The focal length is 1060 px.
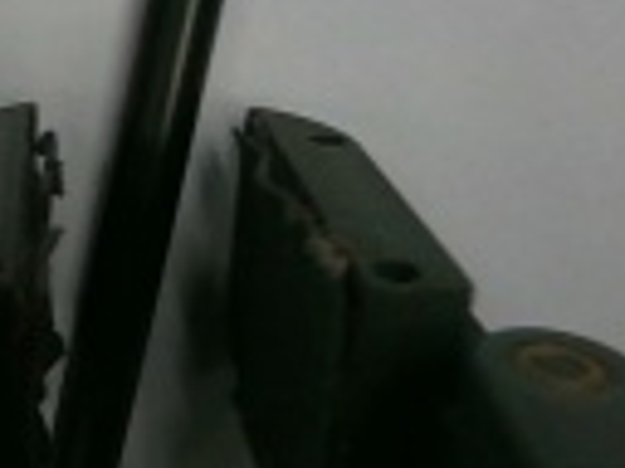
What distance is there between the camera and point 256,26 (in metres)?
0.11

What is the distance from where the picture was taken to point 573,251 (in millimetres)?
116

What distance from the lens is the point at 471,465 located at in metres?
0.07

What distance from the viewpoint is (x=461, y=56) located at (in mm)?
110

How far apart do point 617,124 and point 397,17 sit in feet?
0.08

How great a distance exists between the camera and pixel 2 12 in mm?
101

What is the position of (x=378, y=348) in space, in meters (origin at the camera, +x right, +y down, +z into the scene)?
(0.004, 0.007, 0.074)

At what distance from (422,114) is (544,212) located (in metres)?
0.02

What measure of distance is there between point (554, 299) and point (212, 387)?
35mm

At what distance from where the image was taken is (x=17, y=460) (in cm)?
7.3

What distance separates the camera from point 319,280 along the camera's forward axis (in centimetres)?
7.7

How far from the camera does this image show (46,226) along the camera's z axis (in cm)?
9.2

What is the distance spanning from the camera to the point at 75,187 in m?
0.11

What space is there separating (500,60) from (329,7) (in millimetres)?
17

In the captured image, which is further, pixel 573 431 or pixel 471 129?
pixel 471 129

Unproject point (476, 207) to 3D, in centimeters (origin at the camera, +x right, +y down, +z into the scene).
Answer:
(1.5, -0.3, 11.3)

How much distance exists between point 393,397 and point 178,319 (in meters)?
0.04

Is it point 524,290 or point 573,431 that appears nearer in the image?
point 573,431

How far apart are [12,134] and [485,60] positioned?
0.05 meters

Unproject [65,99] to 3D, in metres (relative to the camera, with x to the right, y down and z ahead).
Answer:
(-0.025, -0.013, 0.104)
